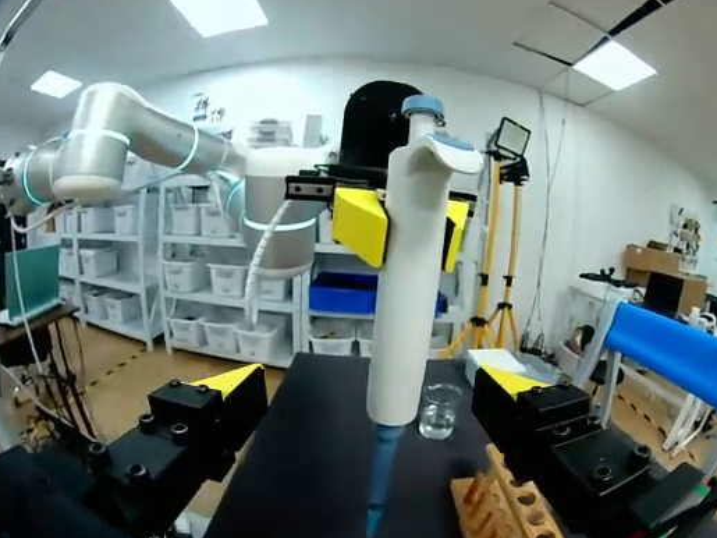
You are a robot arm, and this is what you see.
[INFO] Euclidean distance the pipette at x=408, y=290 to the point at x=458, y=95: 2.70 metres
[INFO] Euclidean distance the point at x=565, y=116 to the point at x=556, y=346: 2.36 metres
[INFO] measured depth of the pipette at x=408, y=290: 0.12 metres
